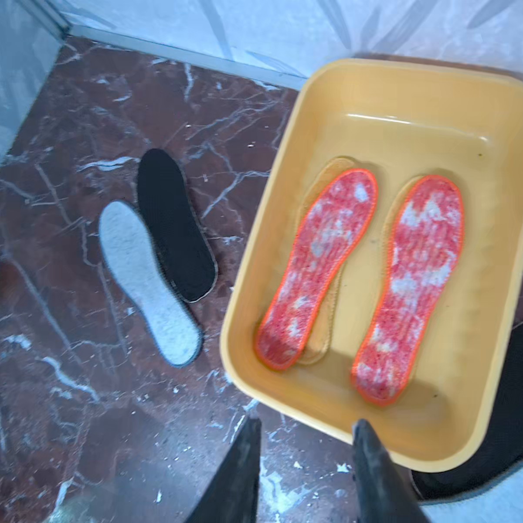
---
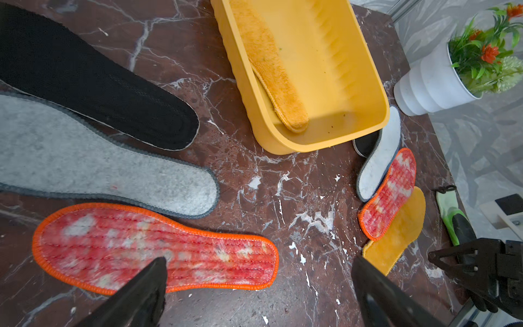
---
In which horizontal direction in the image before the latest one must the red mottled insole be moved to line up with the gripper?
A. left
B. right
A
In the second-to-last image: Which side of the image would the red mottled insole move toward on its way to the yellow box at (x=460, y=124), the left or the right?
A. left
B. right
B
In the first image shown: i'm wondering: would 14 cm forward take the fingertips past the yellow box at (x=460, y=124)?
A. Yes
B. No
B
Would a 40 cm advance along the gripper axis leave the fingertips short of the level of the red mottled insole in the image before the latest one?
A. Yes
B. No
B
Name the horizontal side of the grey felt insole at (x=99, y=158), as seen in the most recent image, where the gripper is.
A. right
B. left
A
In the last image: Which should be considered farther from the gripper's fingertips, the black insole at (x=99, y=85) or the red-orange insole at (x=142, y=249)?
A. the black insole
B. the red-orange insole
A
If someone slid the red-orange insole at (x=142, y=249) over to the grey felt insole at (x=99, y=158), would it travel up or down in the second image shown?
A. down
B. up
B
